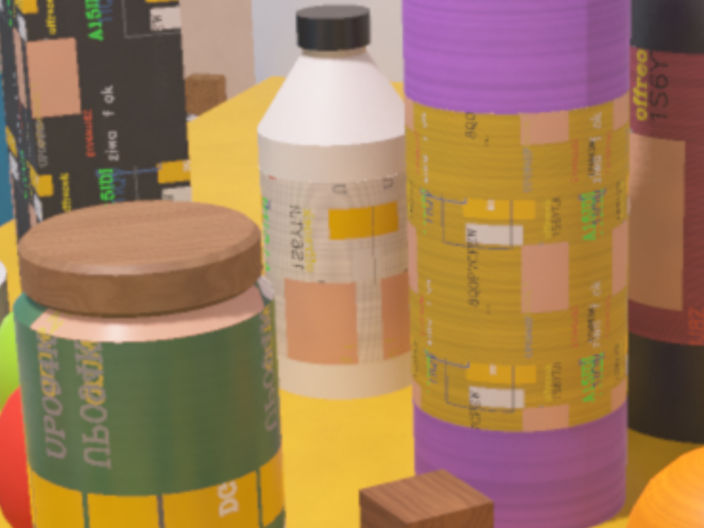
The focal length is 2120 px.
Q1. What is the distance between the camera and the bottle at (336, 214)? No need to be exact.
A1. 33 inches

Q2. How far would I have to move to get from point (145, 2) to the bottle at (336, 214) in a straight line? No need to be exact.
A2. 4 inches

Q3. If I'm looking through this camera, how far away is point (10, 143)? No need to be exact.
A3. 37 inches

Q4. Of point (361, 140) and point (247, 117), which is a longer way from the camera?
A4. point (247, 117)

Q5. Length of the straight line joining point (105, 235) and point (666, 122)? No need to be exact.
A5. 10 inches

